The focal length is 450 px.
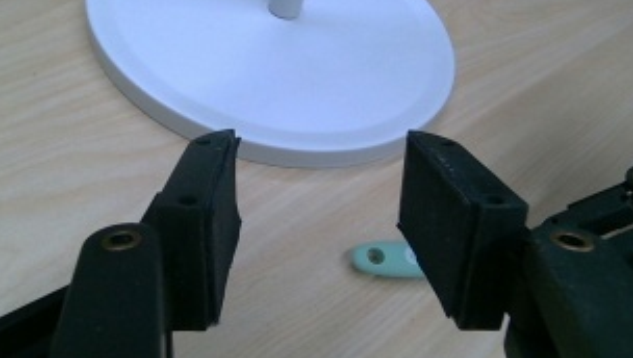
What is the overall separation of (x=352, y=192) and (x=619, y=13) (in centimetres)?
35.1

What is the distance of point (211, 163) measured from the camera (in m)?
0.09

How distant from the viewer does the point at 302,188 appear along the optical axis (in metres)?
0.20

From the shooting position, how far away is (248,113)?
0.668 feet

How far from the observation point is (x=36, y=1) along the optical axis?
0.22 metres

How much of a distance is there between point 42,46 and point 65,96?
0.04 m

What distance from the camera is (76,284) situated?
0.06 m

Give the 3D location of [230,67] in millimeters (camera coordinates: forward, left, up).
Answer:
(217, 42, 54)

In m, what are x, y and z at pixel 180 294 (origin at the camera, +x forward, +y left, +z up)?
(0.082, 0.025, -0.021)

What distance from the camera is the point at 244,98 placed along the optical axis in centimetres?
20.8

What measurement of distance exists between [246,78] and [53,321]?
0.16 meters

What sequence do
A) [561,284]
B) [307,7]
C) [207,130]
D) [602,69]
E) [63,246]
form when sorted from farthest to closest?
[602,69] > [307,7] > [207,130] > [63,246] > [561,284]

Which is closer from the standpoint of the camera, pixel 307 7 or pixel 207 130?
pixel 207 130

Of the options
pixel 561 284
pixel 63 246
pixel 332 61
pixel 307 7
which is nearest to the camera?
pixel 561 284

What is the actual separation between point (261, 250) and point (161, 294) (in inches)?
4.60

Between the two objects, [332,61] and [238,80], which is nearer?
[238,80]

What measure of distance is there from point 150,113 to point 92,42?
56 mm

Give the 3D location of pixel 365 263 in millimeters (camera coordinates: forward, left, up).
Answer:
(180, -19, -33)

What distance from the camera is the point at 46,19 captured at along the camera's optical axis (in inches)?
8.53

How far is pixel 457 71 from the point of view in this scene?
0.28 metres

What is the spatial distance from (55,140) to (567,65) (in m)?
0.33

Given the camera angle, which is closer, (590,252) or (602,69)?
(590,252)

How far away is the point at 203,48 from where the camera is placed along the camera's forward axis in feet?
0.72
